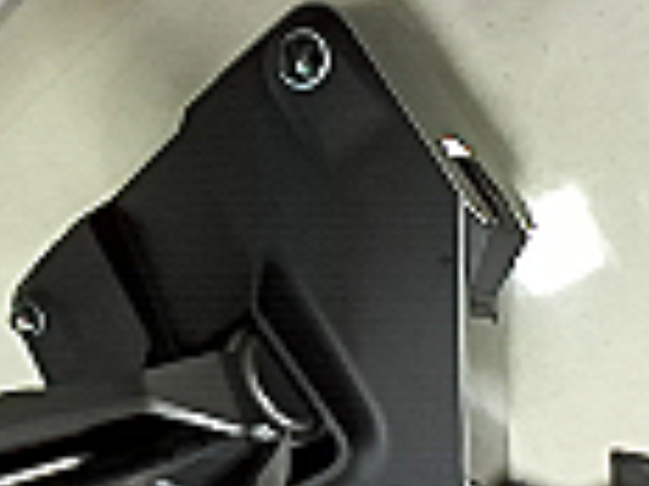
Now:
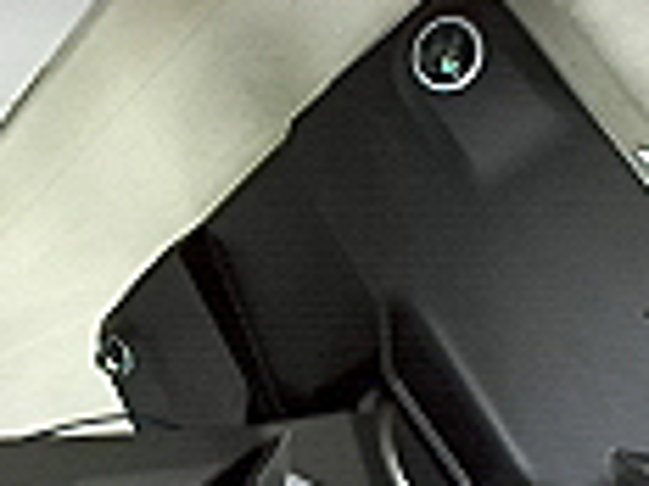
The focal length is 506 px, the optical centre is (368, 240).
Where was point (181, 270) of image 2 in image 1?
[91, 240]
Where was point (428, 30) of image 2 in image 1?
[288, 39]
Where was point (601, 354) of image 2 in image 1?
[411, 292]
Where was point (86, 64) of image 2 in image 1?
[5, 48]
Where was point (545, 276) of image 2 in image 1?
[373, 234]
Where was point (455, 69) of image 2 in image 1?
[307, 73]
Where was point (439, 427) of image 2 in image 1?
[294, 353]
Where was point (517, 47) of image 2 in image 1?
[353, 57]
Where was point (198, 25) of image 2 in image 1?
[115, 18]
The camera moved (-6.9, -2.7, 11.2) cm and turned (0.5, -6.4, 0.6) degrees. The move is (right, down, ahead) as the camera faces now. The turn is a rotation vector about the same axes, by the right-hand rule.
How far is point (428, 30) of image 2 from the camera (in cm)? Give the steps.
In image 1: (288, 39)
Lens distortion: small
With the camera's turn undone = (288, 39) rotated by (-0.5, 6.4, -0.6) degrees = (343, 47)
Parallax in x = 343 - 428 = -85 px
Pixels from centre = 343 - 368 = -25 px
Depth = (focal length × move right - pixels from centre × move ahead) / parallax = (506 × (-6.9) - (-25) × 11.2) / (-85) = (-3491.4 - (-280)) / (-85) = -3211.4 / (-85) = 37.8 cm
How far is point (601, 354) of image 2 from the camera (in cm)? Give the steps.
In image 1: (411, 292)
Lens distortion: small
With the camera's turn undone = (411, 292) rotated by (-0.5, 6.4, -0.6) degrees = (469, 297)
Parallax in x = 469 - 601 = -132 px
Pixels from centre = 469 - 368 = 101 px
Depth = (focal length × move right - pixels from centre × move ahead) / parallax = (506 × (-6.9) - 101 × 11.2) / (-132) = (-3491.4 - 1131.2) / (-132) = -4622.6 / (-132) = 35.0 cm
